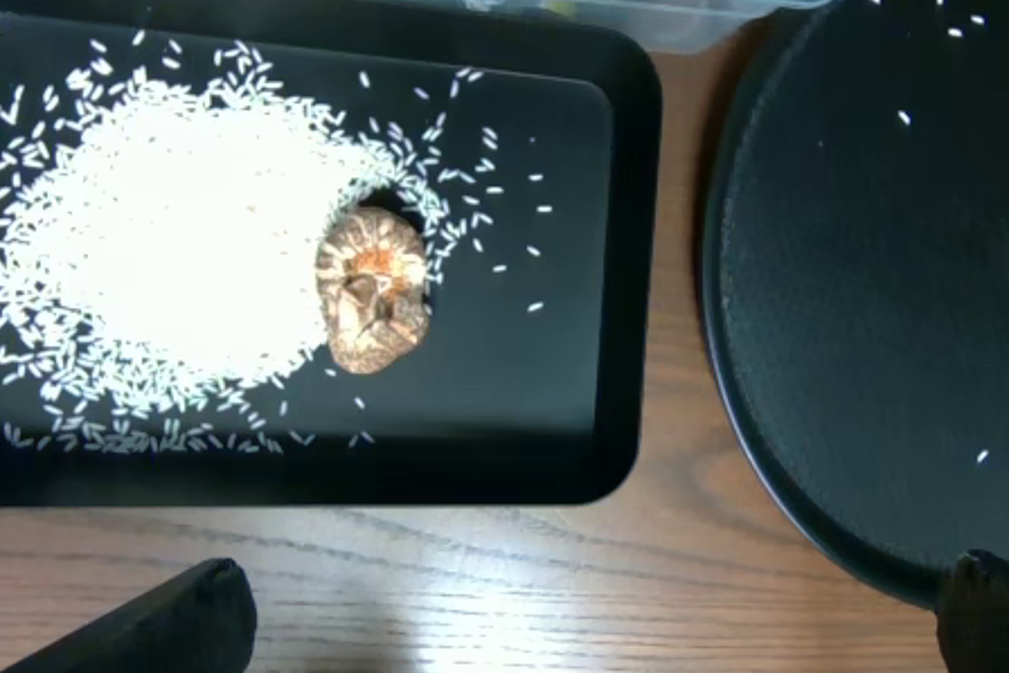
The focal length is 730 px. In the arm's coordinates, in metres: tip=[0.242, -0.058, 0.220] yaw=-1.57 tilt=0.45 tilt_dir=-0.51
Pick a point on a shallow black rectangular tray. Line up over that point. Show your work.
Shallow black rectangular tray: pixel (505, 410)
Where the gripper would land: (474, 376)
Gap right in the image ≈ 0.013 m
Gap up in the image ≈ -0.015 m
Image right, in the arm's axes = (cos(yaw), sin(yaw)) = (cos(-1.57), sin(-1.57)) = (0.001, -1.000)
Image up, in the arm's axes = (-sin(yaw), cos(yaw)) = (1.000, 0.001)
Move = gap right * image right + gap up * image up = 0.013 * (0.001, -1.000) + (-0.015) * (1.000, 0.001) = (-0.015, -0.013) m
Goal = tip + move = (0.242, -0.058) + (-0.015, -0.013) = (0.227, -0.071) m
Length of the move = sqrt((-0.015)^2 + (-0.013)^2) = 0.01985 m
Lined up before the move (within 0.02 m)? 0.01985 < 0.02, so yes
